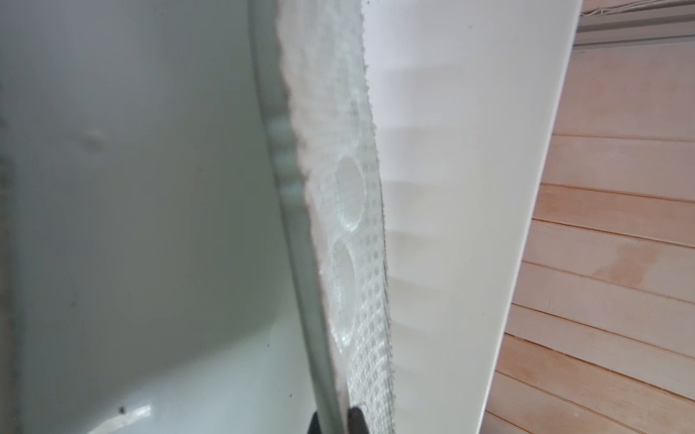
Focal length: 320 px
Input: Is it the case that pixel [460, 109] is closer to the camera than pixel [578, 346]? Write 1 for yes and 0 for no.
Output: 1
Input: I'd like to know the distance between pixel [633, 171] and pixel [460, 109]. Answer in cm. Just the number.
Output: 47.9
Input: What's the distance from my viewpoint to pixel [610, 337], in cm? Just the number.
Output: 45.7
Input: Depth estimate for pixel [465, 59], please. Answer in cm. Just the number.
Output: 11.9
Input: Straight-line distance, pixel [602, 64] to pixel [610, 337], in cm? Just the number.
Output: 36.3
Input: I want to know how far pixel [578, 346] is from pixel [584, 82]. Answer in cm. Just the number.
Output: 36.5
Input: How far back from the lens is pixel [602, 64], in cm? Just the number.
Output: 46.6
